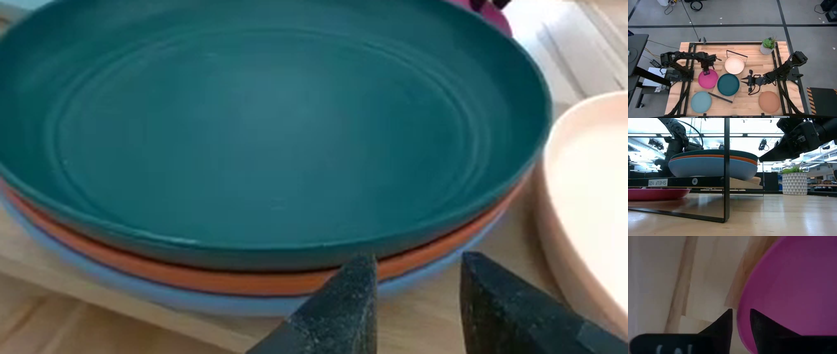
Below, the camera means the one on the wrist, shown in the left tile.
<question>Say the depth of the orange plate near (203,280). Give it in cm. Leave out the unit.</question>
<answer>13.7</answer>
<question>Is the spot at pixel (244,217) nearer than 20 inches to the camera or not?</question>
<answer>yes</answer>
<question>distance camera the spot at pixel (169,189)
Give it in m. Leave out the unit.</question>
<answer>0.192</answer>
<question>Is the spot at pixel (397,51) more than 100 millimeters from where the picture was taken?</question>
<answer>yes</answer>
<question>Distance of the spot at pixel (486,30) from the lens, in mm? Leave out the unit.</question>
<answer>228</answer>
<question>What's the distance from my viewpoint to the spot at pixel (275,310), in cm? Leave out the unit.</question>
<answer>14.8</answer>
